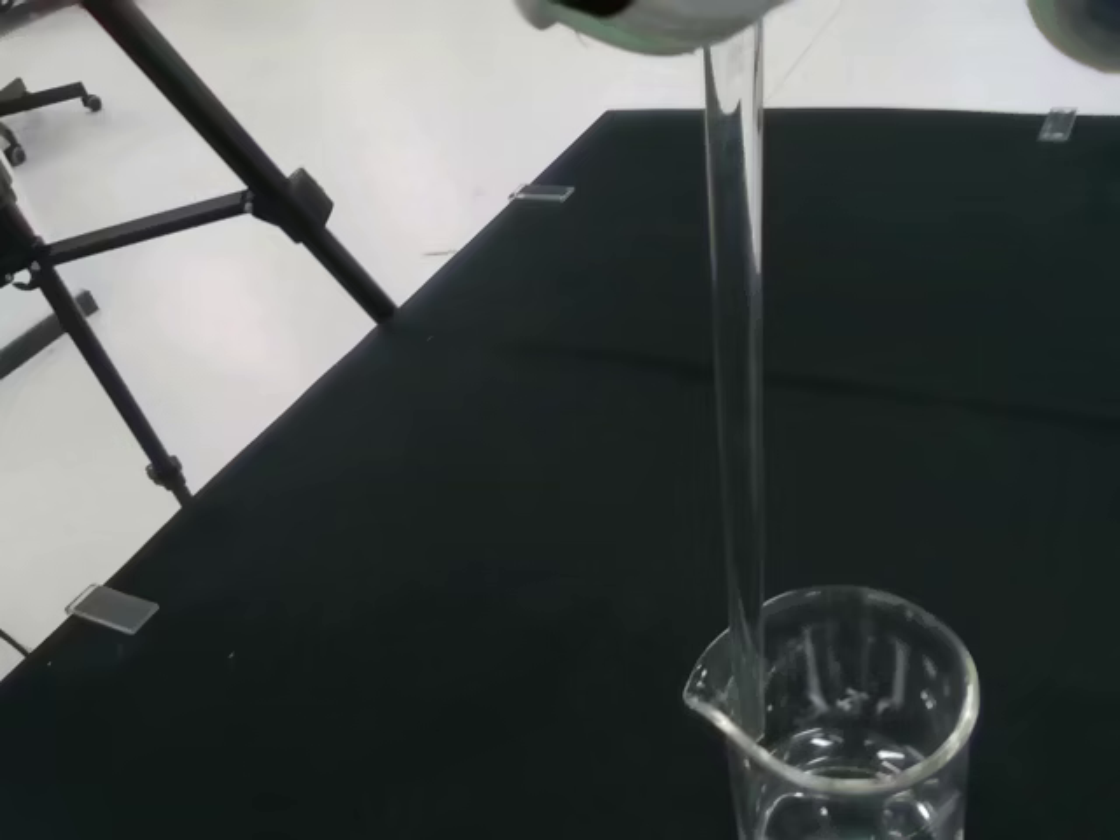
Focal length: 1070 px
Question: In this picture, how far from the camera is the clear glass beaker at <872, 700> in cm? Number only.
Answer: 32.1

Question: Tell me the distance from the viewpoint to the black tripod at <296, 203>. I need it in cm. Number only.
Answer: 64.6

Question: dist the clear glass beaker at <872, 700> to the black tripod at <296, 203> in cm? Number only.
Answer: 46.5

